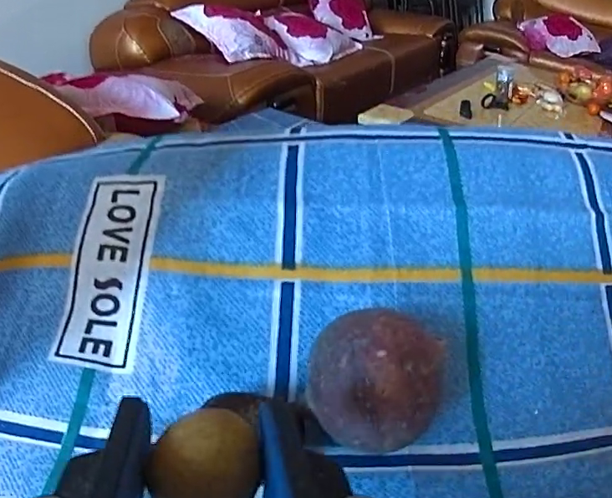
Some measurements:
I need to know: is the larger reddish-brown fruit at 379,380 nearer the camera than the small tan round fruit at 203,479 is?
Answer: no
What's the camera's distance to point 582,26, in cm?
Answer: 279.4 cm
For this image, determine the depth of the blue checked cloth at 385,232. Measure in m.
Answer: 0.227 m
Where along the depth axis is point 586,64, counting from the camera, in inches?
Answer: 101.8 in
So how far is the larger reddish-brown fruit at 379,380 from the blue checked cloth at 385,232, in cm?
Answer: 9.0 cm
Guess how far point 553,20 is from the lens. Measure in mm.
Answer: 2864 mm
